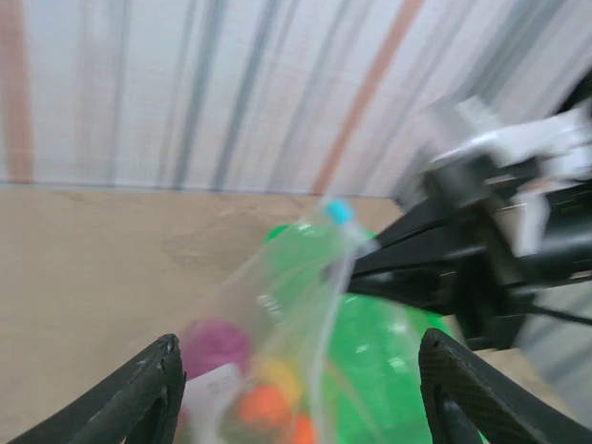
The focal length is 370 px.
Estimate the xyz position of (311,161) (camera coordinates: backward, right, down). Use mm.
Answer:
(-871, 37, -140)

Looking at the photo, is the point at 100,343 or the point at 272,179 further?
the point at 272,179

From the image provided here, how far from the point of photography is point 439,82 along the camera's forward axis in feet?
2.818

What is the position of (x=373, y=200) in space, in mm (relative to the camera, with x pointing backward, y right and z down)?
(-1019, 212, -60)

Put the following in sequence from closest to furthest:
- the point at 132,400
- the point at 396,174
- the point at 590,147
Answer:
1. the point at 132,400
2. the point at 590,147
3. the point at 396,174

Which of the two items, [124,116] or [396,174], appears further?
[396,174]

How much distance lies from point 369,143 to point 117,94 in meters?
0.560

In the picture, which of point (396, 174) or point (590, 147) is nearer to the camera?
point (590, 147)

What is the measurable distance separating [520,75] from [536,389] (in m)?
0.657

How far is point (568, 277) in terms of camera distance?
0.202 metres

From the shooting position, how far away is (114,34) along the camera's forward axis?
53.5 centimetres

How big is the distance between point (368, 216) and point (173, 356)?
88.5 centimetres

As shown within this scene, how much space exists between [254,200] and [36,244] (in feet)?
1.323

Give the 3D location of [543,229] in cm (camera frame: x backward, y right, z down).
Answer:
(-20.0, 13.4, 0.4)

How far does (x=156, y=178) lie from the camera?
0.731 metres

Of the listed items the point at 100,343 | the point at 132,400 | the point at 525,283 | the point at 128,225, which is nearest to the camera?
the point at 132,400

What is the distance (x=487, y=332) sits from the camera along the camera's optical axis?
20.2 cm

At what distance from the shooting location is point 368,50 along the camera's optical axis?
0.725m

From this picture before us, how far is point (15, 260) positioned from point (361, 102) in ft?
2.244

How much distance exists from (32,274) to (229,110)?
41.4 cm

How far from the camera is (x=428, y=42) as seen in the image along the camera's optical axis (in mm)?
767

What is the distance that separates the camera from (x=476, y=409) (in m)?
0.067

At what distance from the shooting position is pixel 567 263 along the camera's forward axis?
198 mm
